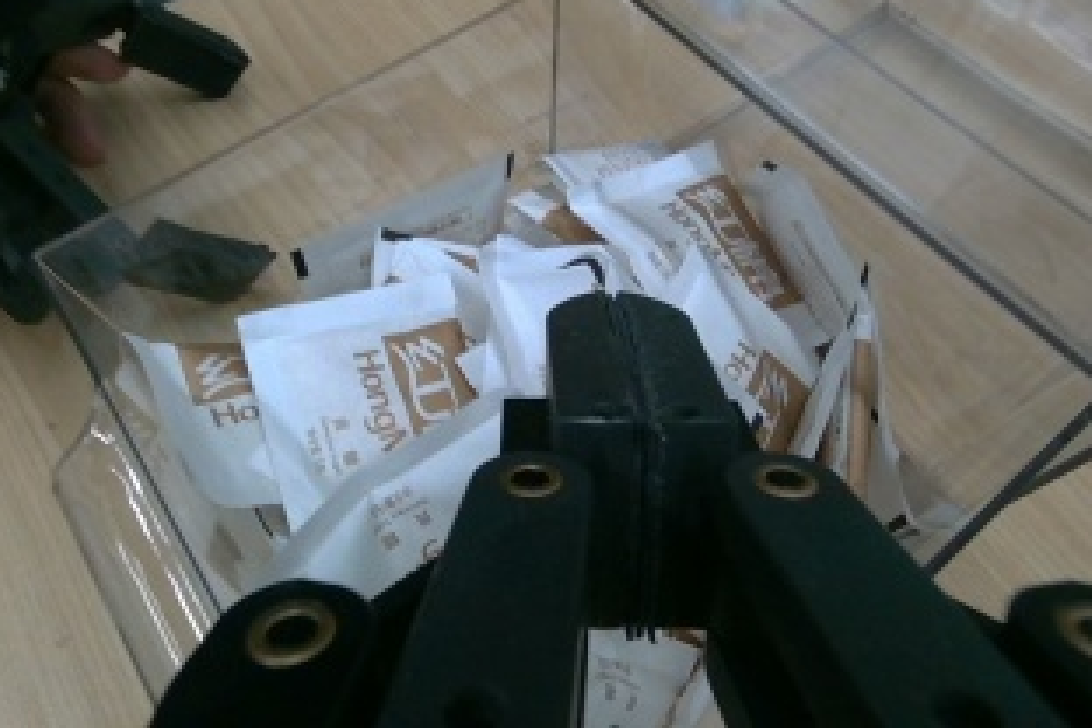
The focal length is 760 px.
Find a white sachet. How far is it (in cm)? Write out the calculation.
Position in the image: (358, 376)
Endpoints: (266, 422), (459, 374)
Apparent span = √((459 − 266)² + (422 − 374)²) = 199 px
True span ≈ 4.2 cm
Depth = focal length × true span ÷ apparent span = 760 × 4.2 ÷ 199 = 16.0 cm
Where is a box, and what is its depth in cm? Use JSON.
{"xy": [995, 54], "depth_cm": 30.9}
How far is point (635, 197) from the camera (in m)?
0.209
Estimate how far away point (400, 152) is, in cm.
19.5
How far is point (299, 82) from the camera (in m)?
0.306
